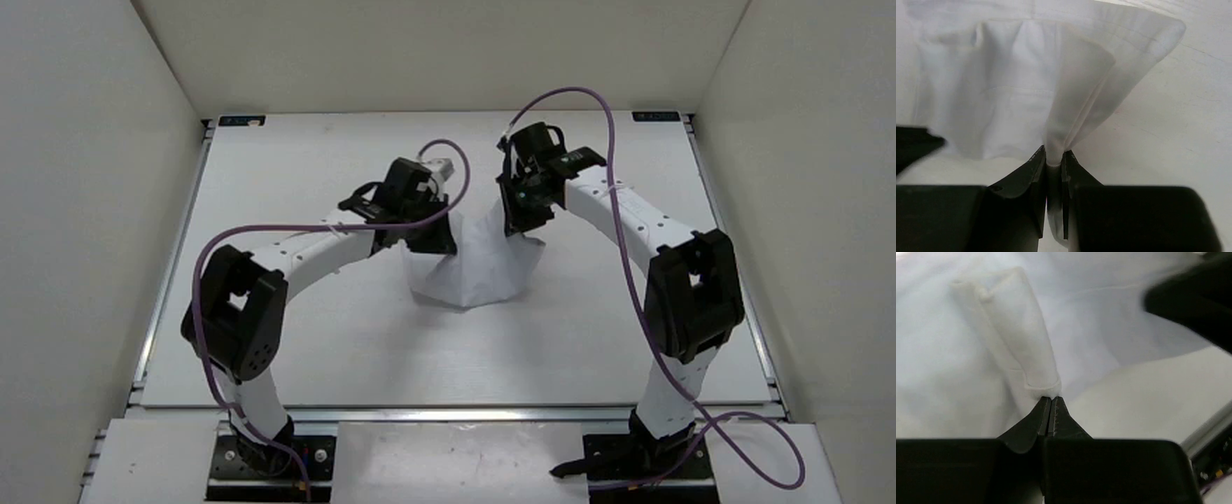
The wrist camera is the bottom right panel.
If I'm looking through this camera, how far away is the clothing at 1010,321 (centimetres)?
19
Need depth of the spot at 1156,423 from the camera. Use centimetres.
34
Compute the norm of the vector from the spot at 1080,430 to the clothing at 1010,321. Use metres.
0.13
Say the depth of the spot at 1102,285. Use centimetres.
22
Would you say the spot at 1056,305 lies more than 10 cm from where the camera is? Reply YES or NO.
YES
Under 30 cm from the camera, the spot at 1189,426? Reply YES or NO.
NO
